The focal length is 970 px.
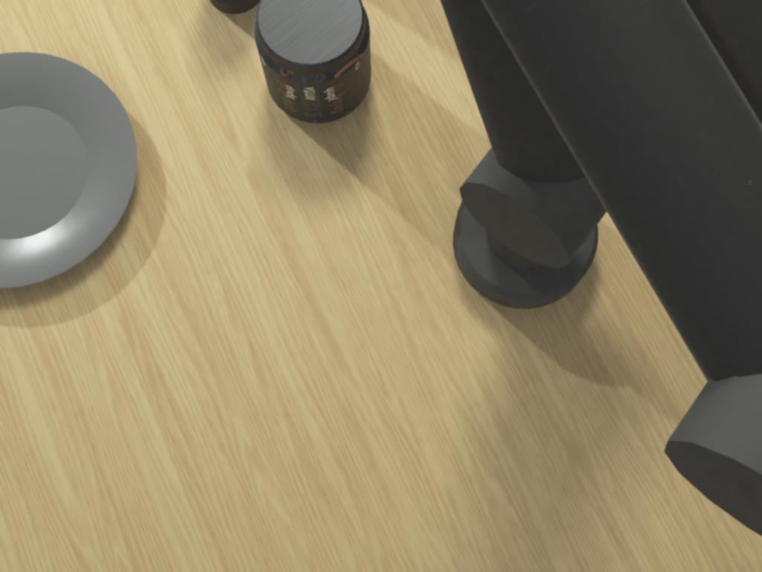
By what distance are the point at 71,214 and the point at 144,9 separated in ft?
0.638

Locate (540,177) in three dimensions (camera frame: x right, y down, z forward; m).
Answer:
(0.096, -0.065, 0.580)

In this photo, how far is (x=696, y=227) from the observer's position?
0.347 meters

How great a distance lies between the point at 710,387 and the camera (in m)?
0.367

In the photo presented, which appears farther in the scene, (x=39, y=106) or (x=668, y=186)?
(x=39, y=106)

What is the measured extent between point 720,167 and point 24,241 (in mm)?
597

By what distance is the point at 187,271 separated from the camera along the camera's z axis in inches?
30.66

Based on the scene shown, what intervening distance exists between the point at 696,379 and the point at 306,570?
1.095 feet

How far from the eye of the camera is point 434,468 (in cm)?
73.8

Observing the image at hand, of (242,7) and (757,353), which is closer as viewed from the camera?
(757,353)

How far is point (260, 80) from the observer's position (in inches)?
32.30

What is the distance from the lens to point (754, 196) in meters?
0.344

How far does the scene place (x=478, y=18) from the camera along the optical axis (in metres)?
0.464

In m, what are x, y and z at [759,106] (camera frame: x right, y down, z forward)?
(0.404, -0.192, 1.031)

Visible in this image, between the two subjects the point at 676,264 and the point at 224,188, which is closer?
the point at 676,264

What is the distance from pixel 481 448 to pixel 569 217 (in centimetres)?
22.9

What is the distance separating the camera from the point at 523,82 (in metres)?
0.503

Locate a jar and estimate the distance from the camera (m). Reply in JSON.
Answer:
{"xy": [315, 56], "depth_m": 0.716}
